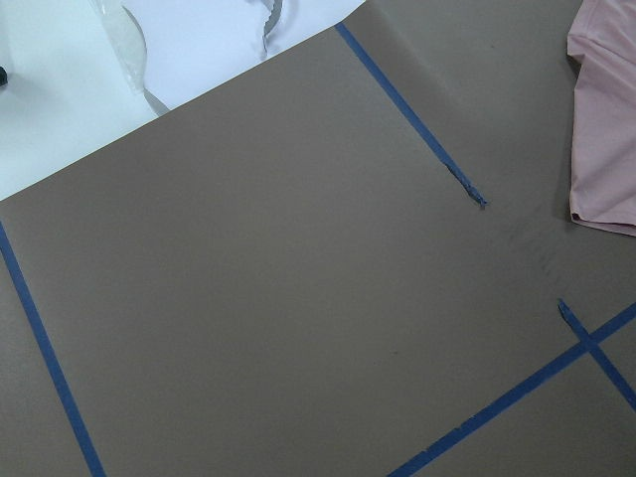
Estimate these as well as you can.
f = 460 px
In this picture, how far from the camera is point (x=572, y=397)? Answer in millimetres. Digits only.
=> 382
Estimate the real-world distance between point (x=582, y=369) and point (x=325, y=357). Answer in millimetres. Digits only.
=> 217
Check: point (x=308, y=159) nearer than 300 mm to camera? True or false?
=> false
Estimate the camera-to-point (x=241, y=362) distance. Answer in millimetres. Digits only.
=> 398
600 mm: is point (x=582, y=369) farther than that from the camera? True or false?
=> false
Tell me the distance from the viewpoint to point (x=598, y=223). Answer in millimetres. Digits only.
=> 426
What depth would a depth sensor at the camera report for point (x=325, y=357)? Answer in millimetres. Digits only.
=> 398
